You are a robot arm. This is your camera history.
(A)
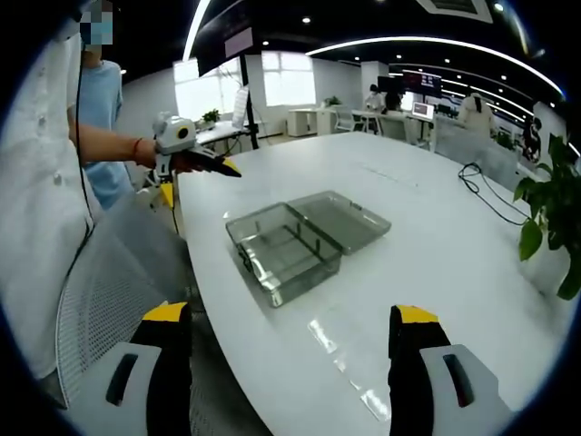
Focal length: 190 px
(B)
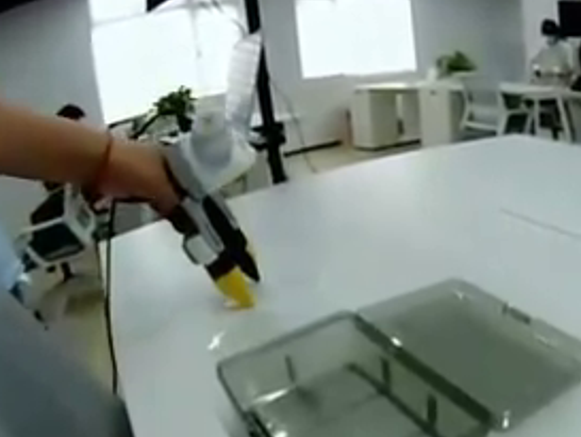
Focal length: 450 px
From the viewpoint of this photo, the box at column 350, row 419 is 0.292 metres away.
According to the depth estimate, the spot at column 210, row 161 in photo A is 0.349 metres from the camera.
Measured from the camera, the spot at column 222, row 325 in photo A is 0.208 metres away.
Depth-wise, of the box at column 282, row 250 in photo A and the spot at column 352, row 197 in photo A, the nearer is the box at column 282, row 250 in photo A.
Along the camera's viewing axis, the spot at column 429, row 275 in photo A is 0.232 metres out.
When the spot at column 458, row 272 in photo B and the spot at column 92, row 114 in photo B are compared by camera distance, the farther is the spot at column 92, row 114 in photo B.
